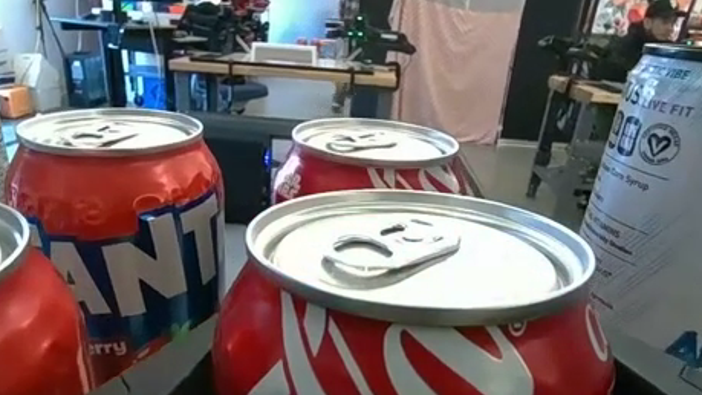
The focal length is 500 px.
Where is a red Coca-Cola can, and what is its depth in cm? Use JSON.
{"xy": [354, 153], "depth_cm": 14.6}
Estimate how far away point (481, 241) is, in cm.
8.5
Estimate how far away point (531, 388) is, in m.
0.06
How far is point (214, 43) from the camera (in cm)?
294.7
